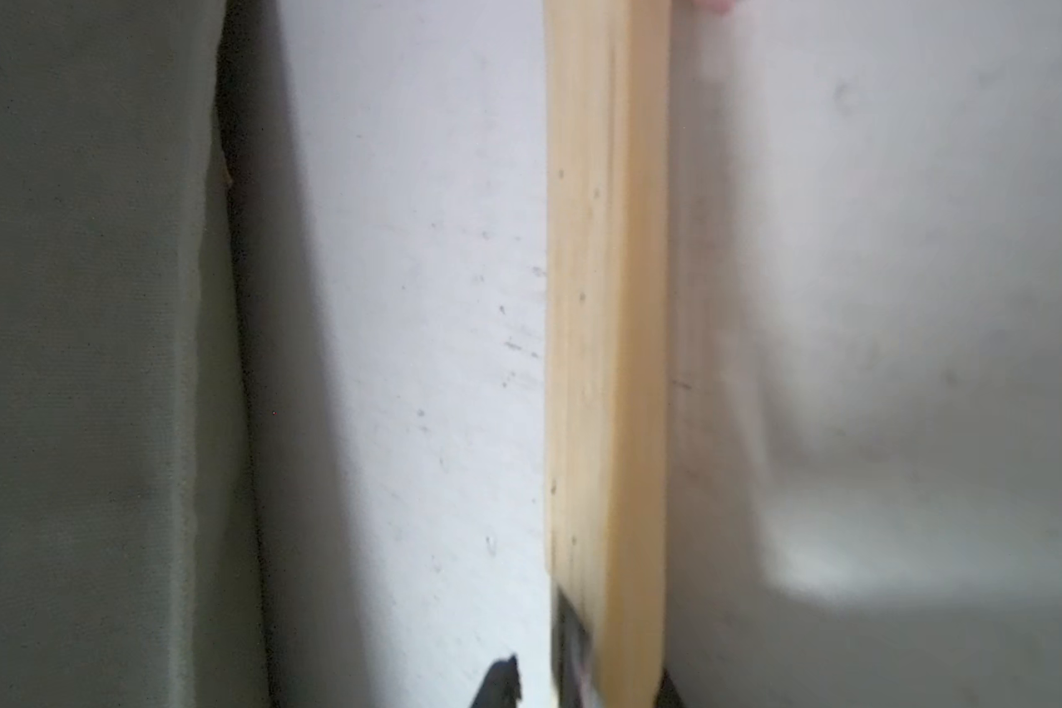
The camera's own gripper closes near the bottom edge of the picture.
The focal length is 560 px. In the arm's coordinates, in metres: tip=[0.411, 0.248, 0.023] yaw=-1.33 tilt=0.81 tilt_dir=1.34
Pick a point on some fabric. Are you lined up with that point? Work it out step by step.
Fabric: pixel (27, 690)
Spot straight below the gripper: (577, 691)
Offset right in the image: about -0.107 m
Offset up in the image: about -0.020 m
Image right, in the arm's axes = (cos(yaw), sin(yaw)) = (cos(-1.33), sin(-1.33)) = (0.238, -0.971)
Image up, in the arm's axes = (-sin(yaw), cos(yaw)) = (0.971, 0.238)
Move = offset right * image right + offset up * image up = -0.107 * (0.238, -0.971) + (-0.020) * (0.971, 0.238) = (-0.045, 0.099) m
Goal = tip + move = (0.411, 0.248) + (-0.045, 0.099) = (0.366, 0.347) m
Distance to move = sqrt((-0.045)^2 + 0.099^2) = 0.109 m
Lined up (within 0.02 m)? 0.109 >= 0.02, so no
